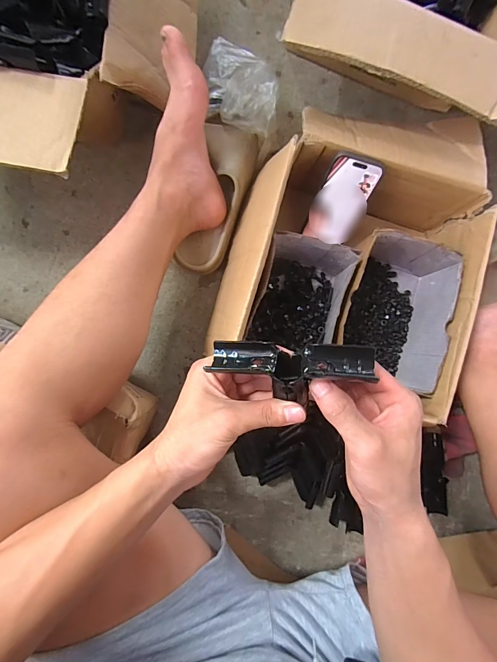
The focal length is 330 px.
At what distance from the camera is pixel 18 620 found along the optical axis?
232 millimetres

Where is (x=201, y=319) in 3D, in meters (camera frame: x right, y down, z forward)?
(-0.075, -0.018, 0.532)

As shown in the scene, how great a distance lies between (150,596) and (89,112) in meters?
0.552

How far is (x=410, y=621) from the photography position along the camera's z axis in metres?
0.258

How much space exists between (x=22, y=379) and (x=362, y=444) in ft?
0.973

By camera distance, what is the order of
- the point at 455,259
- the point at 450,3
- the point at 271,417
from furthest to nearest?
the point at 450,3
the point at 455,259
the point at 271,417

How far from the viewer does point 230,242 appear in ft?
1.690

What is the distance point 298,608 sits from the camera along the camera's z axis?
0.410m

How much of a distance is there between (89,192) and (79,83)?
15.8 cm

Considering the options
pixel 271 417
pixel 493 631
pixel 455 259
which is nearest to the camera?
pixel 271 417

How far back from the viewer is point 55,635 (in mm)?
264

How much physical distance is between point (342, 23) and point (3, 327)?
1.852 feet

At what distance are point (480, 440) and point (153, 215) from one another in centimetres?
52.9

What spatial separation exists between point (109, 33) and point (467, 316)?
1.893 ft

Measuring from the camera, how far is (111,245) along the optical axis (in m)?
0.390

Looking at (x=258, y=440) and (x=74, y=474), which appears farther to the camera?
(x=258, y=440)

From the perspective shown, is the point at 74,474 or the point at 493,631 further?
the point at 493,631

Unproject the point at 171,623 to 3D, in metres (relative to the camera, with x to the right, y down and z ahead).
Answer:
(-0.080, 0.303, 0.342)

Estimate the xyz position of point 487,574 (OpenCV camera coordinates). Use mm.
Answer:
(360, 367, 498)

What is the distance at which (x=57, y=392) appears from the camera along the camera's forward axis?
311 mm

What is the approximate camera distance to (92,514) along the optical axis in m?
0.248

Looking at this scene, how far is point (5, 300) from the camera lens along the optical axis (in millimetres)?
490

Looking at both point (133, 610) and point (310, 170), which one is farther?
point (310, 170)
